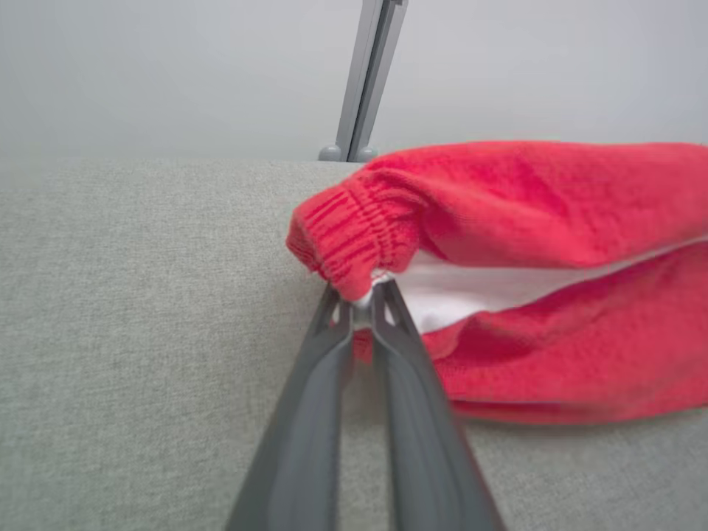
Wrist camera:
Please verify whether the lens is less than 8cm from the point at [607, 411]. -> no
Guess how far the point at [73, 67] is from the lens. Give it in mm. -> roughly 463mm
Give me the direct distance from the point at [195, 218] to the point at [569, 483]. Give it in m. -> roughly 0.254m
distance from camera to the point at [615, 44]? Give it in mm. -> roughly 627mm
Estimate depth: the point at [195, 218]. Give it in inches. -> roughly 9.6in
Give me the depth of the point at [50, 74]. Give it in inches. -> roughly 18.2in
